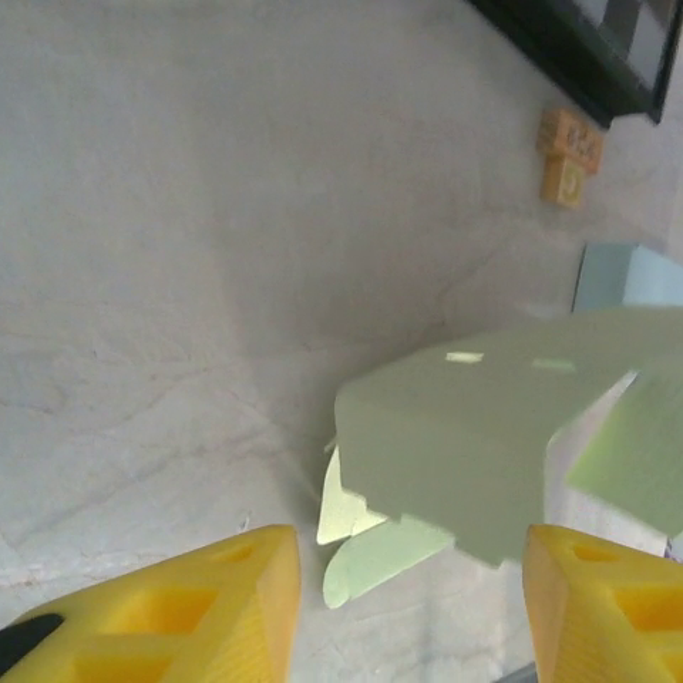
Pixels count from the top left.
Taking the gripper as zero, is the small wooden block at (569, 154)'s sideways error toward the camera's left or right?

right

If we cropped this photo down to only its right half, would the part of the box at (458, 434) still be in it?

yes

